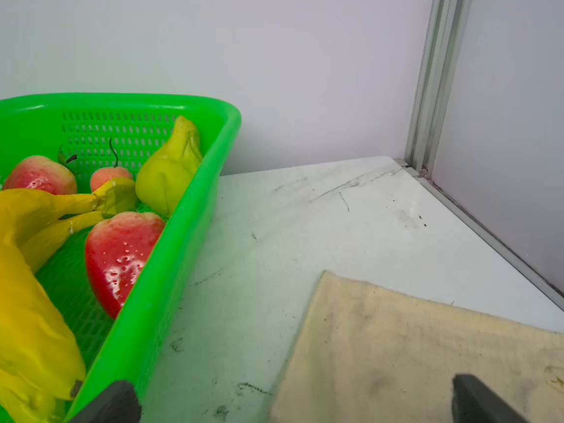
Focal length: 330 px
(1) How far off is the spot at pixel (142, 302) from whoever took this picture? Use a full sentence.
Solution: From the viewpoint of this photo, the spot at pixel (142, 302) is 13.7 cm away.
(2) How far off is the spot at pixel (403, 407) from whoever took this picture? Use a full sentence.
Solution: From the viewpoint of this photo, the spot at pixel (403, 407) is 18.8 cm away.
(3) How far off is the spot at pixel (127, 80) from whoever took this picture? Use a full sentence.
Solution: From the viewpoint of this photo, the spot at pixel (127, 80) is 36.5 cm away.
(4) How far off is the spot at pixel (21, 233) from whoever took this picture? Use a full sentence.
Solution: From the viewpoint of this photo, the spot at pixel (21, 233) is 21.1 cm away.
